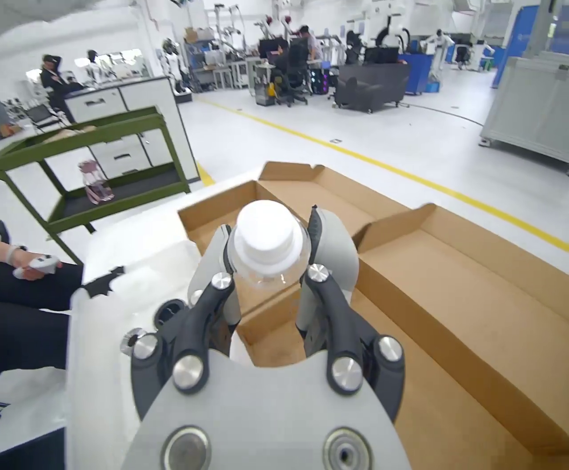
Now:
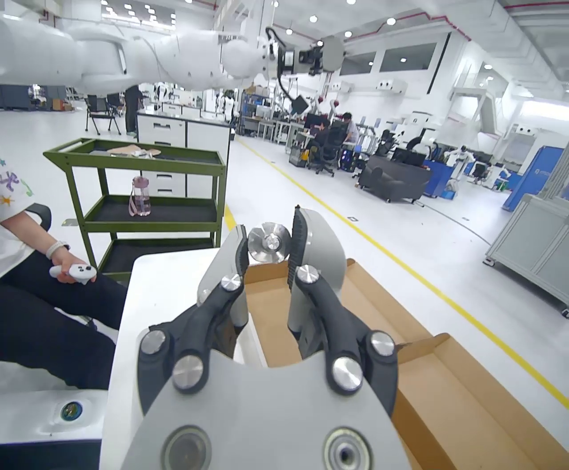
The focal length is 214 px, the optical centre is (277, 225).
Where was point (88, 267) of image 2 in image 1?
[47, 256]
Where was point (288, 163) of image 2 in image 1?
[256, 105]
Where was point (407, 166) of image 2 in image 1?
[381, 65]
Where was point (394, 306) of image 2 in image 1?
[372, 197]
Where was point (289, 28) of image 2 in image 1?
out of view
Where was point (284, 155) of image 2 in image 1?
[250, 99]
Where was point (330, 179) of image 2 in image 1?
[304, 108]
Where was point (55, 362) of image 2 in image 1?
[55, 353]
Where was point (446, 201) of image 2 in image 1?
[432, 95]
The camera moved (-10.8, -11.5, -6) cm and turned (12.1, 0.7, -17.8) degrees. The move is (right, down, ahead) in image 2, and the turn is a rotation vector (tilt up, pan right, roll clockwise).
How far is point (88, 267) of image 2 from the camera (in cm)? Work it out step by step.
Match in image 1: (47, 256)
Lens distortion: too large to triangulate
Depth ≈ 59.5 cm
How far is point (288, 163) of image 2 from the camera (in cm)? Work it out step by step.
Match in image 1: (256, 105)
Lens distortion: small
Without the rotation = (256, 105) rotated by (-12.1, -0.7, 17.8) degrees = (283, 157)
Shift in y = 157 − 163 = -6 px, too small to triangulate
Depth ≈ 457.2 cm
